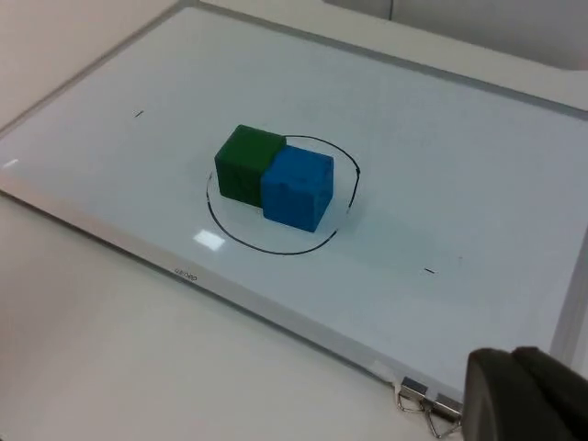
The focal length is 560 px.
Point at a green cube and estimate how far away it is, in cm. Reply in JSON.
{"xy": [246, 164], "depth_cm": 48.4}
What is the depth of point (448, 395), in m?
0.394
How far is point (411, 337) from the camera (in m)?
0.427
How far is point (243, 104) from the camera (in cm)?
62.6
